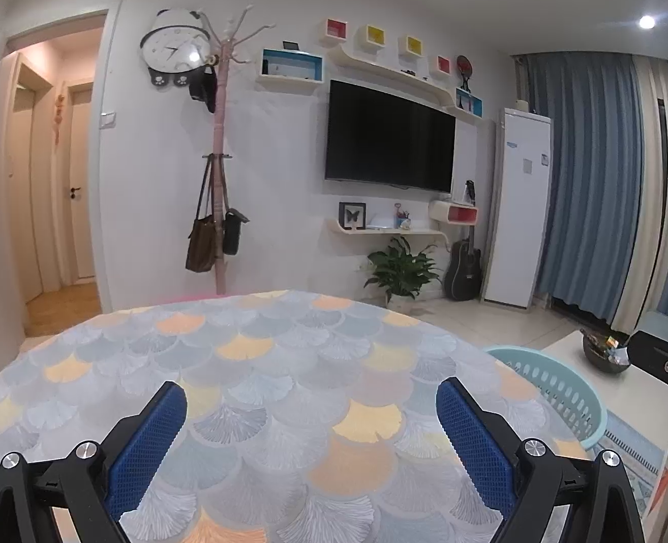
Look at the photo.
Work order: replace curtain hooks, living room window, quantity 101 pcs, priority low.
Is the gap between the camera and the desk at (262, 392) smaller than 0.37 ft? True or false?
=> false
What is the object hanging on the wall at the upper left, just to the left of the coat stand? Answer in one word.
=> Clock
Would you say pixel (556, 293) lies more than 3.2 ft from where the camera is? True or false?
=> true
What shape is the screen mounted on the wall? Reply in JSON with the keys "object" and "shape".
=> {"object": "wall-mounted screen", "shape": "rectangle"}
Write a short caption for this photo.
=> Robot gripper facing a living room
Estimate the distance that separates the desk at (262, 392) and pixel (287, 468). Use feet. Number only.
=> 0.3
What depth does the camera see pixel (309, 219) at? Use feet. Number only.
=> 6.2
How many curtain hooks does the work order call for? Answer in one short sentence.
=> The work order calls for 101 pcs.
